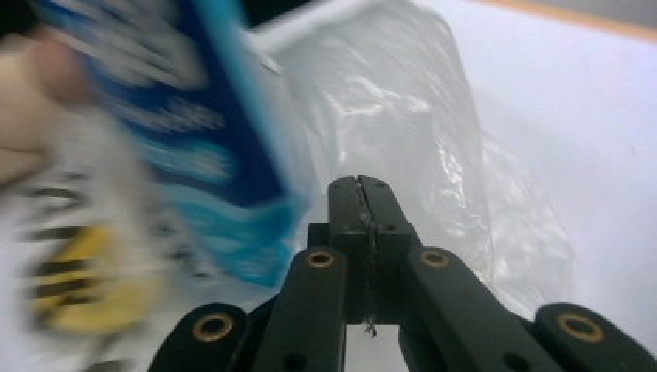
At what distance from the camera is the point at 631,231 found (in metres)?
0.172

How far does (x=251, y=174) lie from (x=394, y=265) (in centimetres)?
5.3

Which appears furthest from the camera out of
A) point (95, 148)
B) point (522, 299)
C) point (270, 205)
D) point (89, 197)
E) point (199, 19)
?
point (95, 148)

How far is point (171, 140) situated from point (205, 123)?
0.052 ft

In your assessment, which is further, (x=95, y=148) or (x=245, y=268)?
(x=95, y=148)

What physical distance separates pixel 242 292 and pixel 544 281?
0.149 meters

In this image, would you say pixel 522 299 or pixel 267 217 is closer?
pixel 267 217

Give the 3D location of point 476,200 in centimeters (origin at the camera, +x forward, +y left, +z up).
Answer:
(19.8, -8.8, -0.8)

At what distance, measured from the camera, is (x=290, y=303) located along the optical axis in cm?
6.0

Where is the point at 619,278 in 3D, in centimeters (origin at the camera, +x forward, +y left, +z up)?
(15.9, -13.9, -4.3)

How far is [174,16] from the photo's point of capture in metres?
0.073

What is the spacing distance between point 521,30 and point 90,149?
397 mm

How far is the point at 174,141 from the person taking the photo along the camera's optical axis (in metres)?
0.102

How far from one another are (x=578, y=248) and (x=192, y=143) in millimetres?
188

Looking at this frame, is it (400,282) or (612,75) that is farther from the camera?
(612,75)

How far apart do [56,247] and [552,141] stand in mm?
334

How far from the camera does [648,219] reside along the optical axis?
6.90 inches

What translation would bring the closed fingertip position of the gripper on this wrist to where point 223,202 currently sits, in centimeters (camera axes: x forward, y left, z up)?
(0.8, 4.6, 0.3)

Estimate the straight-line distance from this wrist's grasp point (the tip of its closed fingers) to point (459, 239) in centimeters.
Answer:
9.7

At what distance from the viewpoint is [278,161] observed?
0.342 ft

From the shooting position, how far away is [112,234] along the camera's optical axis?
220 millimetres

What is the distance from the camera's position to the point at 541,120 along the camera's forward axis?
23.1 cm

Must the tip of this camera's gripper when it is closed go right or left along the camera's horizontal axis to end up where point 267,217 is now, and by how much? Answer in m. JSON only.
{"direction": "left", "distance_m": 0.029}

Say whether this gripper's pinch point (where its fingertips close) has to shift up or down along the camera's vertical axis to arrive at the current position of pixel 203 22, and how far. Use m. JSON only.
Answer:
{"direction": "up", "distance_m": 0.044}

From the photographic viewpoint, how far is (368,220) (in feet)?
0.288

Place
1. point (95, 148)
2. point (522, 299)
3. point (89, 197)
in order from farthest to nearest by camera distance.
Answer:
point (95, 148)
point (89, 197)
point (522, 299)

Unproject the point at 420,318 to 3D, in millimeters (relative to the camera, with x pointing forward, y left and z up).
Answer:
(68, -19, -27)
